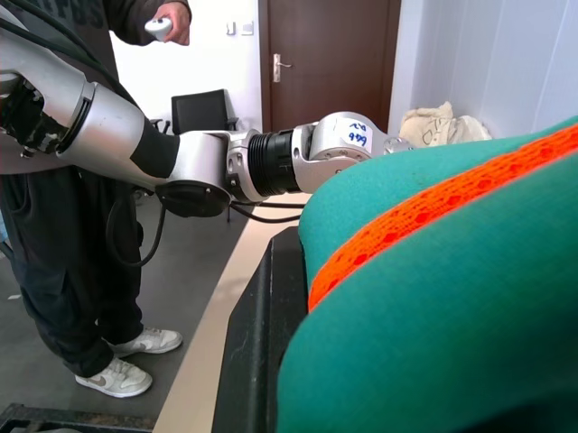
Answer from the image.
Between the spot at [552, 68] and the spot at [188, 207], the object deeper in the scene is the spot at [552, 68].
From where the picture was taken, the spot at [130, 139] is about 298 mm away.
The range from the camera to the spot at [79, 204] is 802 mm.
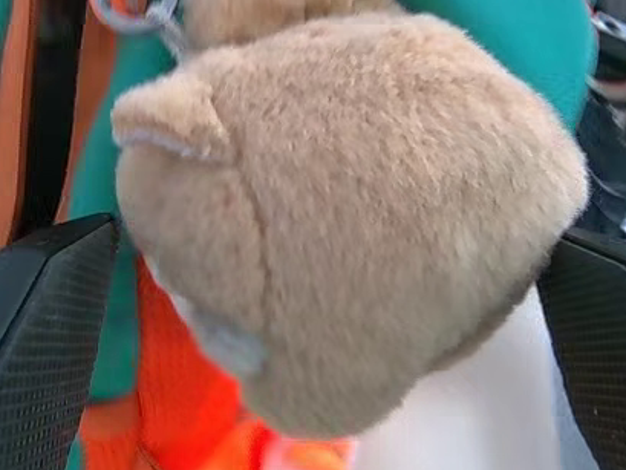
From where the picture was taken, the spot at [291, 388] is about 88 mm away.
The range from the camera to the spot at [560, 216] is 90 mm.
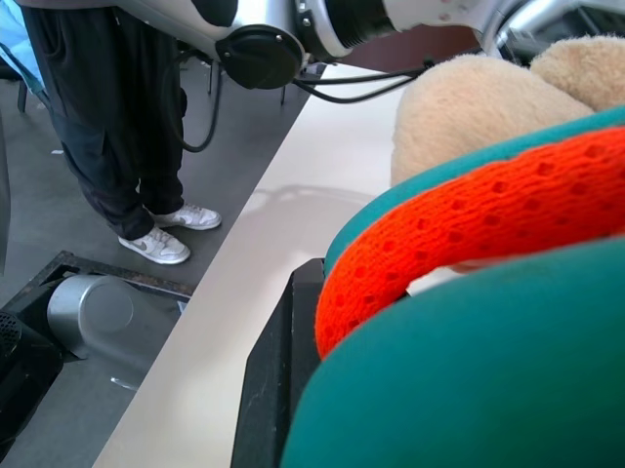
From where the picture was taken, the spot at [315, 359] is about 62 mm away.
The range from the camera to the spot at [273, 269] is 361 mm.
